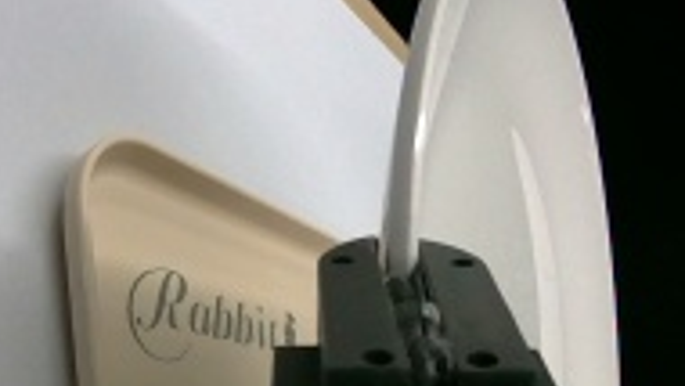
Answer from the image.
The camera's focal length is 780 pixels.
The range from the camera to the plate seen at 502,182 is 23.1cm.
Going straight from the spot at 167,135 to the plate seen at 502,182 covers 12.5cm.
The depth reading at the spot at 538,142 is 24.3cm.
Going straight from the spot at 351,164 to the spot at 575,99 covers 23.4cm.
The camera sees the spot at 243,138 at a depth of 34.6cm.
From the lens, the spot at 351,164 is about 47.2cm away.
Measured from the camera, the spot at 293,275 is 33.4cm away.
